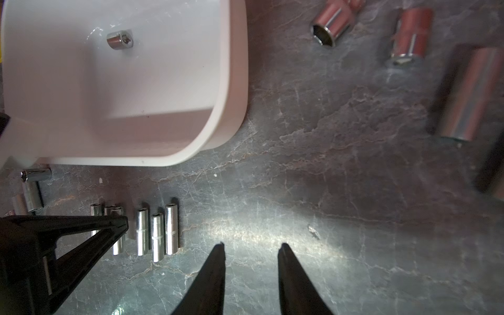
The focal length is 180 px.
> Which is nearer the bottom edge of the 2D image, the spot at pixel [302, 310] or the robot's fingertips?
the spot at pixel [302, 310]
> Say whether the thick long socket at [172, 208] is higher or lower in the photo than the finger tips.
higher
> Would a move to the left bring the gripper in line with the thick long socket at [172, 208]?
yes
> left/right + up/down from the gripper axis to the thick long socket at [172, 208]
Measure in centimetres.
left by 8.0 centimetres, down by 3.9 centimetres
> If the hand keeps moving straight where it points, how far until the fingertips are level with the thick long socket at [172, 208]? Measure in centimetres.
about 7.7 centimetres
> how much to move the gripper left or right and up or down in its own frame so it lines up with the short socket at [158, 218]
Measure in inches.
left by 3.9 inches, down by 2.1 inches
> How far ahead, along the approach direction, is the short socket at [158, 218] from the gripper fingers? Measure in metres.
about 0.078 metres
